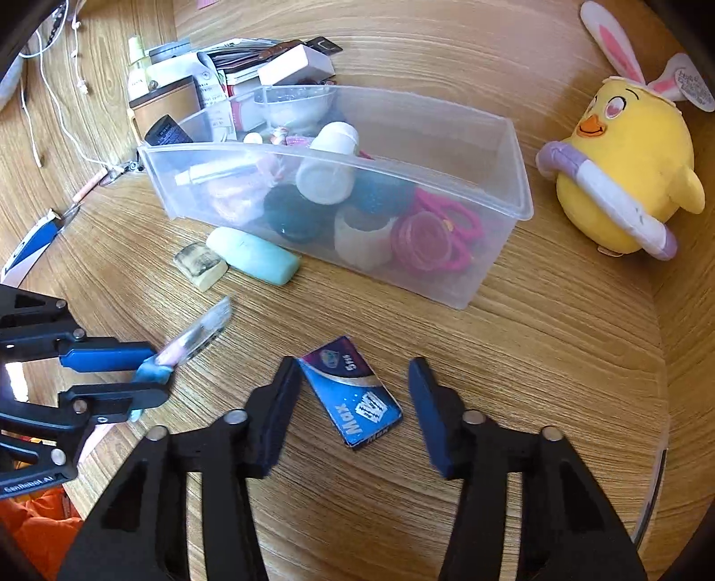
Give the 3D distance separating the wooden tabletop @ (559, 358) and the spot at (235, 415).

16.5 centimetres

Depth-wise, how much farther is the spot at (317, 268) than the small blue rectangular packet @ (353, 393)?

5.3 centimetres

camera to the wooden tabletop @ (559, 358) distance pls

12.5 centimetres

By what amount is the spot at (206, 311) deeper than the spot at (235, 415)?

6.7 centimetres

